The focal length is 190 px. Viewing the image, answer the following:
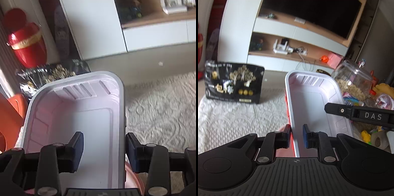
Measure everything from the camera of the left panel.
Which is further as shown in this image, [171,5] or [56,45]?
[56,45]

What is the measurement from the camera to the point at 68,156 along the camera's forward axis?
9.5cm

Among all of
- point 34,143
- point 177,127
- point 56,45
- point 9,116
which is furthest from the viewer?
point 56,45

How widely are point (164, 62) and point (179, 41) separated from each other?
35.3 centimetres

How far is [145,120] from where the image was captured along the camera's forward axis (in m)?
0.436

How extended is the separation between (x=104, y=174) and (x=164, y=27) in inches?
62.68

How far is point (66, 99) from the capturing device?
191 mm

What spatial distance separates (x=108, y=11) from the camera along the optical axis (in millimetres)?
1456

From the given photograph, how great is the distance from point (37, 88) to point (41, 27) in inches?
48.98

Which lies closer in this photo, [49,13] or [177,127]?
[177,127]

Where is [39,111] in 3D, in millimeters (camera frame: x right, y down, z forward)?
(-59, 14, 182)

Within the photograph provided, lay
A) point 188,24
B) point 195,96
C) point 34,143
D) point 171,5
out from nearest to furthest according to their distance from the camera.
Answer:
1. point 34,143
2. point 195,96
3. point 188,24
4. point 171,5

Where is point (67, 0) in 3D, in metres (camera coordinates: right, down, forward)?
(-0.264, -0.830, 1.436)

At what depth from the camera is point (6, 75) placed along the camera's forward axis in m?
1.427

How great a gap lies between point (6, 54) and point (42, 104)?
1.467 m

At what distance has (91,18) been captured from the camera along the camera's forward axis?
4.963ft

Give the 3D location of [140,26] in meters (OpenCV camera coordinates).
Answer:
(0.361, -0.615, 1.503)

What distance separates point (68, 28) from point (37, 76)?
4.952 feet

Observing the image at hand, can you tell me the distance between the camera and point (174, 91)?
1.589 feet

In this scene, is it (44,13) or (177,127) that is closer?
(177,127)

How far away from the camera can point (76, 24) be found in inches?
61.88

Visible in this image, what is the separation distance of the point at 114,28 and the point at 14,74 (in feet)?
3.134

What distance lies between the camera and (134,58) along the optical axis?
5.136 ft
